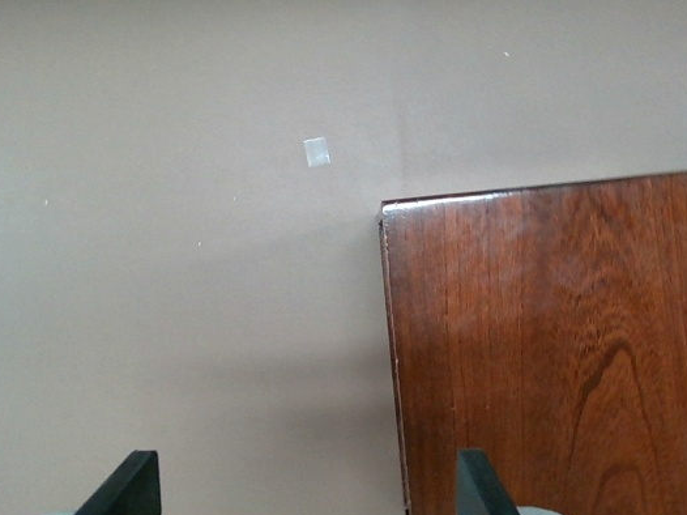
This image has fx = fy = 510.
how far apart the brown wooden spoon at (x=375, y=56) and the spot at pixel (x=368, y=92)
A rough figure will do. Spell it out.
not in this picture
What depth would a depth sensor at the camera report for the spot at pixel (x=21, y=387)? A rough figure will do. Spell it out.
five hundred eighty-four millimetres
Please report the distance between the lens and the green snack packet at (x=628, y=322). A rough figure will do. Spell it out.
no green snack packet visible
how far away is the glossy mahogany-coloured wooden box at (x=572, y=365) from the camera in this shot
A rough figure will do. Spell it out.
three hundred fifty-one millimetres
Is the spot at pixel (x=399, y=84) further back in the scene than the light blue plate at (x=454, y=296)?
no light blue plate visible
